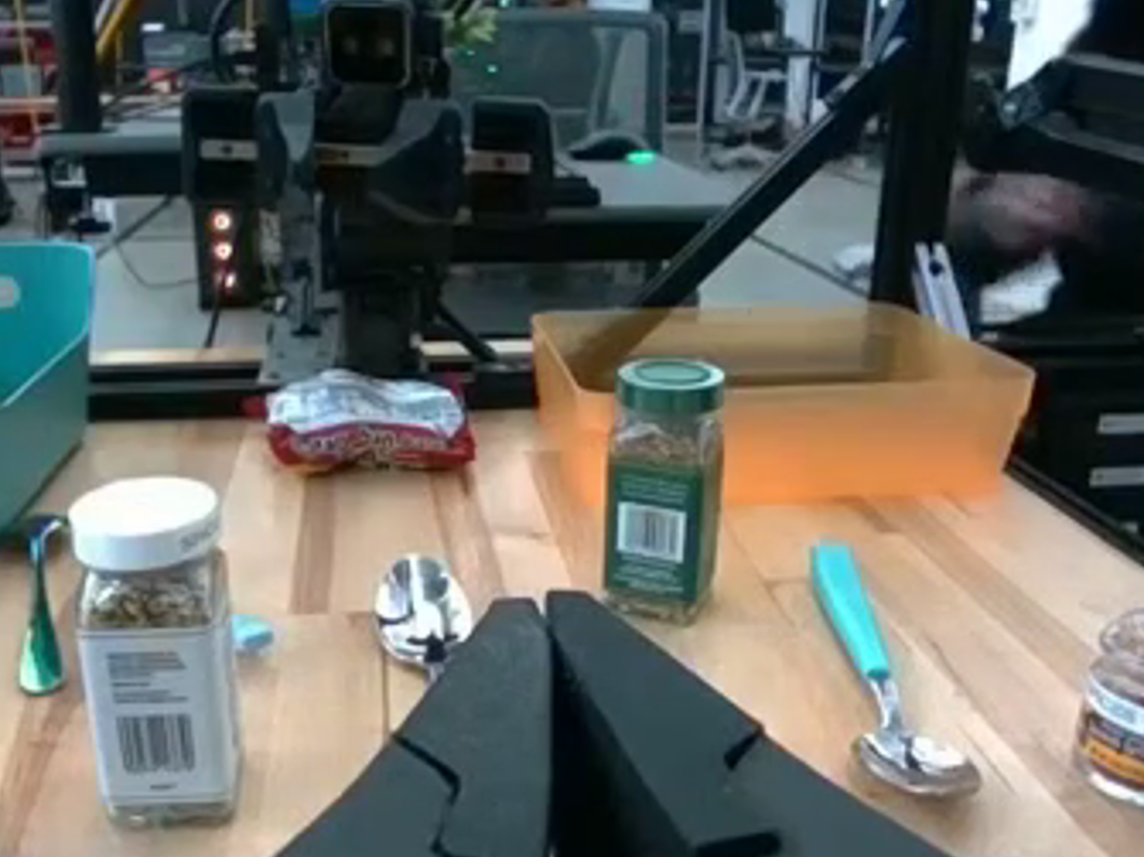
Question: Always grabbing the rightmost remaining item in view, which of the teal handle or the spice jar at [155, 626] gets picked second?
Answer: the spice jar

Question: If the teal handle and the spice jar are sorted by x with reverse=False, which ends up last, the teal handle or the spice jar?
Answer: the teal handle

